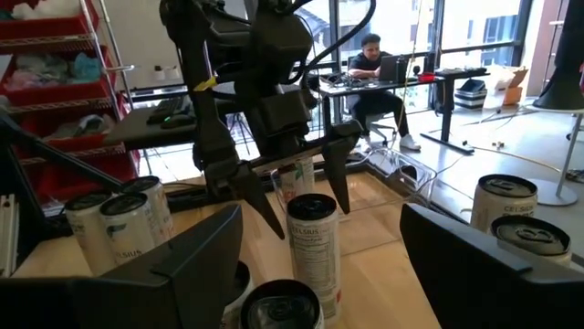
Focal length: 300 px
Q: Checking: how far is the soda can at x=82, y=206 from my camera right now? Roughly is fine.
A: 36 centimeters
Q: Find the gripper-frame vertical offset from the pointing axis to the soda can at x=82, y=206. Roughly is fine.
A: Down by 12 centimeters
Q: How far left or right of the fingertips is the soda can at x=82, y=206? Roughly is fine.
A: Left by 28 centimeters
